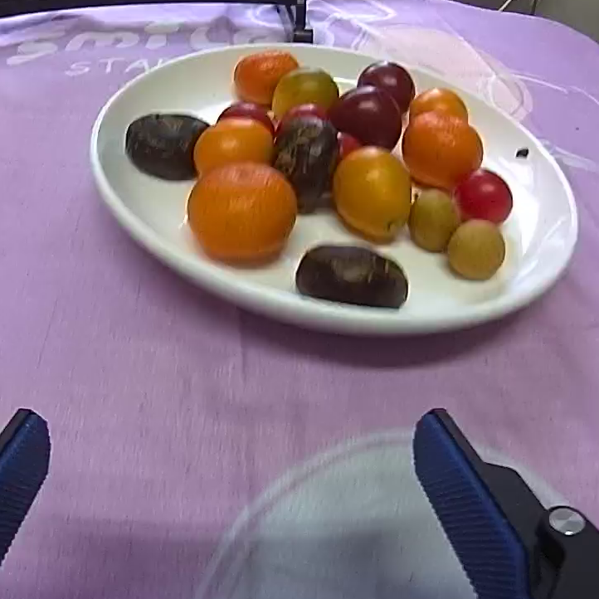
Query: If the robot shifts sideways to the camera's left, does it go toward or away from the white plate @ (170, 89)? Format: JSON
Result: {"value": "toward"}
Query: Would pulling the white plate @ (170, 89) to the left bring it closer to the centre of the photo? Format: JSON
Result: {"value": "no"}
